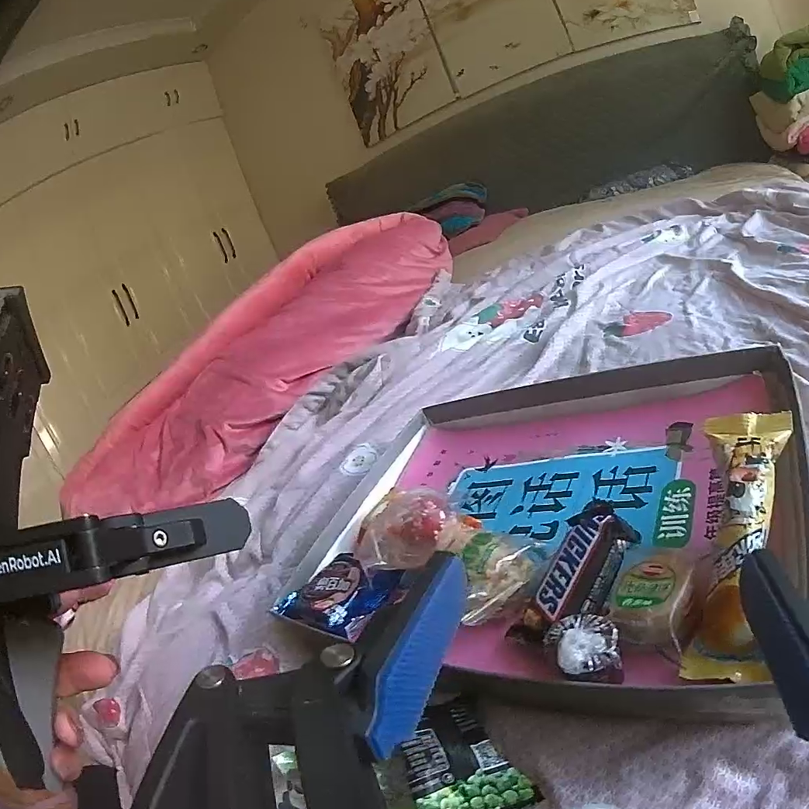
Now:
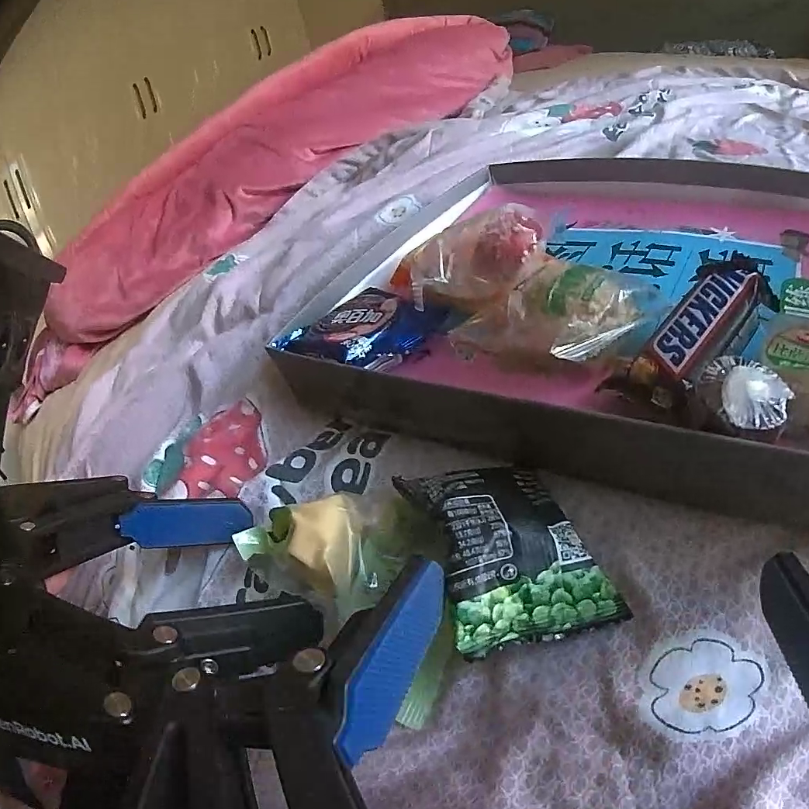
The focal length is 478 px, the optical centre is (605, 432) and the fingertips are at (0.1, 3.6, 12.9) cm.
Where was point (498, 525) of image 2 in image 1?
[436, 749]
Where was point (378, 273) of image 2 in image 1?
[345, 536]
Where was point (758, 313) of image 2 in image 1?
[616, 550]
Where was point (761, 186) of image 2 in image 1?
[647, 383]
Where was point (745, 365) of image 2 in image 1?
[586, 618]
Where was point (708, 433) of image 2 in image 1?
[561, 679]
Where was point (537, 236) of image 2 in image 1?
[447, 509]
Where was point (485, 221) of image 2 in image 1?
[402, 511]
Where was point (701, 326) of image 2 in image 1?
[568, 577]
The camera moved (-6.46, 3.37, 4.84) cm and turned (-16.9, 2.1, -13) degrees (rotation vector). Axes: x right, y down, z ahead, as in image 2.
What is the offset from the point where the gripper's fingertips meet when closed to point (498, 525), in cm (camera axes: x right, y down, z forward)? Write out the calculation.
Match in image 1: (436, 749)
Lens distortion: too large to triangulate
Depth by eye ~ 12.5 cm
Right of the camera = (x - centre x) * depth / focal length = (498 - 605) * 12.5 / 478 = -2.8 cm
Down from the camera = (y - centre y) * depth / focal length = (525 - 432) * 12.5 / 478 = 2.4 cm
Offset = (right, down, depth) - fingertips = (-2.8, 2.4, 12.5) - (0.1, 3.6, 12.9) = (-2.9, -1.2, -0.4) cm
If I closed now, would that point be between the fingertips? maybe
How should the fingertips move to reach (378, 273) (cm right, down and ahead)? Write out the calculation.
Match in image 1: (345, 536)
Lens distortion: too large to triangulate
Depth by eye ~ 25.3 cm
Right of the camera ~ -13.7 cm
Down from the camera ~ -9.6 cm
Offset = (right, down, depth) - fingertips = (-13.7, -9.6, 25.3) - (0.1, 3.6, 12.9) = (-13.8, -13.2, 12.4) cm
If I closed now, would that point be between the fingertips? no
